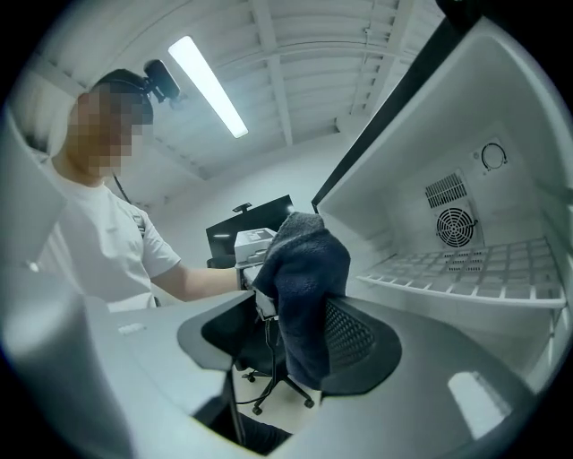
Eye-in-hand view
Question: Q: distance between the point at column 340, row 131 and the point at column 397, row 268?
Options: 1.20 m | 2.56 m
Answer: 2.56 m

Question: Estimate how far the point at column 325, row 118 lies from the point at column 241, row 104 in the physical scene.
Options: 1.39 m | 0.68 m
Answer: 1.39 m

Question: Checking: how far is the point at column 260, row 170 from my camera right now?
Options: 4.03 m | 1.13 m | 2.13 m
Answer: 2.13 m

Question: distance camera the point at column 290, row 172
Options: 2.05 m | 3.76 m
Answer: 2.05 m

